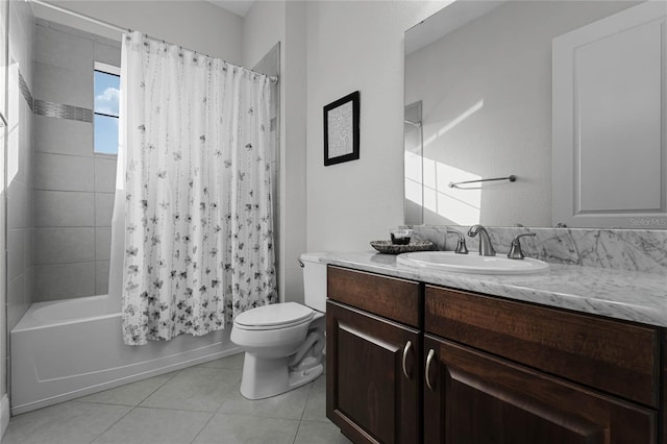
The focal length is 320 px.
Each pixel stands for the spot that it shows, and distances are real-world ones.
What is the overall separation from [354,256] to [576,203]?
839mm

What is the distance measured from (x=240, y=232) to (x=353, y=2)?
5.60 ft

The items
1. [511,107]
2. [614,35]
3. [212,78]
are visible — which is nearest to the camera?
[614,35]

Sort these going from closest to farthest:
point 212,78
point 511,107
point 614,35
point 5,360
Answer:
point 614,35 → point 511,107 → point 5,360 → point 212,78

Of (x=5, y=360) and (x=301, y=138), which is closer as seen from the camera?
(x=5, y=360)

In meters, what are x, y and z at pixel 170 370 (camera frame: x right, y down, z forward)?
(-1.07, 0.98, 2.11)

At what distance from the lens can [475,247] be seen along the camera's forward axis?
1.42 metres

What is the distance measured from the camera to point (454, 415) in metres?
0.88

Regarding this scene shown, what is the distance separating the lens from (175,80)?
210 centimetres

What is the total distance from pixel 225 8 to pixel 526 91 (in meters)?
2.90

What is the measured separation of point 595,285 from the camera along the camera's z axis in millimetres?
750

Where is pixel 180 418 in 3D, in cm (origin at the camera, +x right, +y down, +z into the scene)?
(-76, 98, 159)

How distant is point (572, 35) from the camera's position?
1128 millimetres

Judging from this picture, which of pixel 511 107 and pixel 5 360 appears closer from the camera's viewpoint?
pixel 511 107

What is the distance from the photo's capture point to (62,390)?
175 cm

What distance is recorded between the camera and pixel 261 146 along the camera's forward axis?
2.44 metres

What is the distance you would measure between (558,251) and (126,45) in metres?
2.51

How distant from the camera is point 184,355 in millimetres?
2178

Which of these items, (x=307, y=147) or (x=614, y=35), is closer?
(x=614, y=35)

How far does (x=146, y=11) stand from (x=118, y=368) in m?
2.71

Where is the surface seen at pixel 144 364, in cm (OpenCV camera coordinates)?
(-119, 90, 202)

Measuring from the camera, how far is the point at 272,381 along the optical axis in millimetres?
1810

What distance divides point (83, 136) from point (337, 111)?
1.98m
